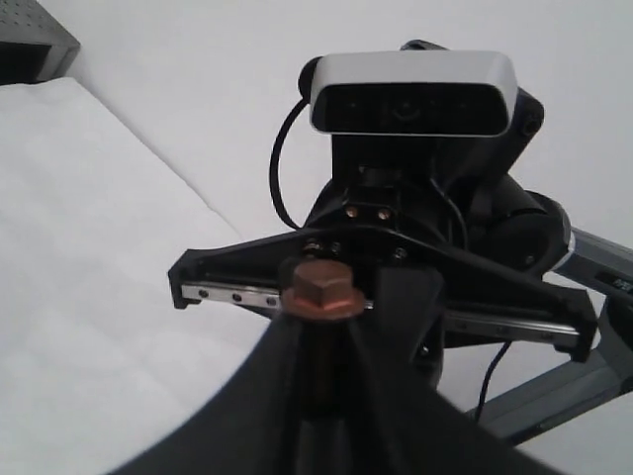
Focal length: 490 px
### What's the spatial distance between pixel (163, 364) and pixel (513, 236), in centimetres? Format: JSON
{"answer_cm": 41.5}

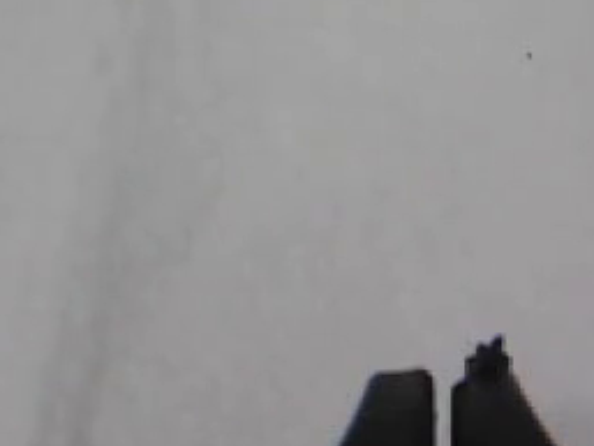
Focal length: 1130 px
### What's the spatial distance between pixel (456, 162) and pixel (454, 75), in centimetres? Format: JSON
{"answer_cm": 2.7}

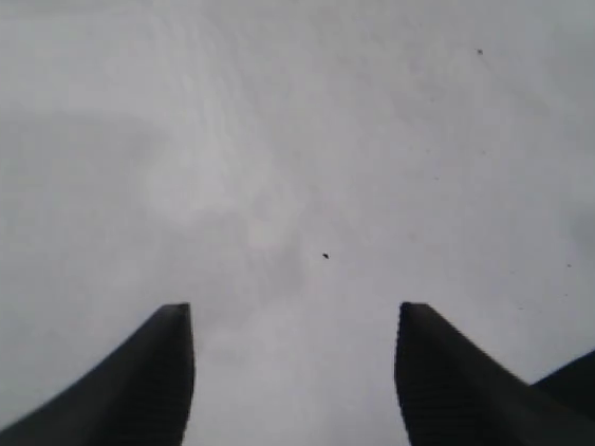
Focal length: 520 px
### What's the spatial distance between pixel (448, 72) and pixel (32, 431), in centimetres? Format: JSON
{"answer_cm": 40.2}

